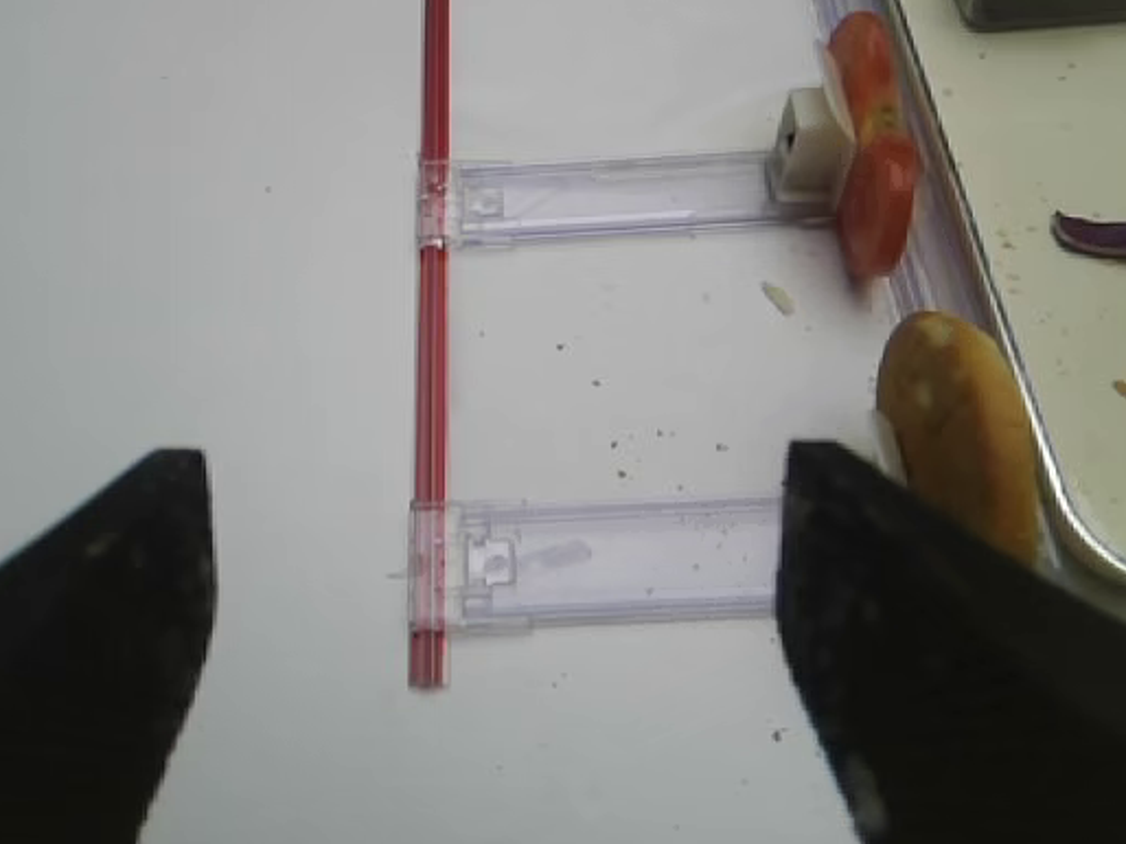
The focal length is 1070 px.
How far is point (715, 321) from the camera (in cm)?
37.6
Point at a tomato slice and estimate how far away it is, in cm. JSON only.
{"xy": [877, 196], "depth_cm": 34.2}
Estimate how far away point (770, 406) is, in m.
0.357
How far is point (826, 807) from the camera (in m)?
0.292
